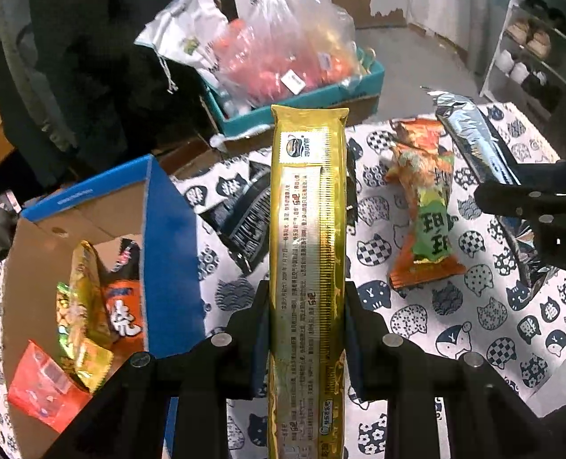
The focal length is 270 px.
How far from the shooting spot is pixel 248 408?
20.6 cm

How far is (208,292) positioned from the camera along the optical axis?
0.27 metres

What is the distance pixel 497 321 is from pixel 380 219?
0.619 feet

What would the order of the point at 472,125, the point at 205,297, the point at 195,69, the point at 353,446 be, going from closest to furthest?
the point at 472,125
the point at 353,446
the point at 205,297
the point at 195,69

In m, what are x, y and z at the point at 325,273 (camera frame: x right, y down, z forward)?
(0.017, 0.017, 0.106)

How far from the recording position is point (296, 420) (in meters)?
0.10

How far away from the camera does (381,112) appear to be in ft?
3.04

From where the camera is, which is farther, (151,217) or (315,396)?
(151,217)

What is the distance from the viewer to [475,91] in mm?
966

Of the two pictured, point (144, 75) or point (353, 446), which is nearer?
point (353, 446)

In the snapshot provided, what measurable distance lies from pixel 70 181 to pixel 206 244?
64.5 centimetres

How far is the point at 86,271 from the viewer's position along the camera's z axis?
0.777 feet

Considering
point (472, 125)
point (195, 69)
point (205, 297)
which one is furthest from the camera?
point (195, 69)

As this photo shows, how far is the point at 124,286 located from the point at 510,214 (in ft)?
0.96

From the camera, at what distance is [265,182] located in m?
0.25

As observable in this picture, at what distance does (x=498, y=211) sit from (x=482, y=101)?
1.28m

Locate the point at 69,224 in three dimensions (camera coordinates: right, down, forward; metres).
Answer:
(-0.271, -0.003, 0.267)

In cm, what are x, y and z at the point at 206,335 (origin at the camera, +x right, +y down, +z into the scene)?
(-7.5, 10.4, 24.5)

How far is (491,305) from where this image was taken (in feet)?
0.77

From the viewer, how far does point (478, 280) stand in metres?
0.25

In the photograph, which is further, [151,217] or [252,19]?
[252,19]

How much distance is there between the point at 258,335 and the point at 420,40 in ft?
6.15

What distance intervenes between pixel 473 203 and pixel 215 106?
45.1cm
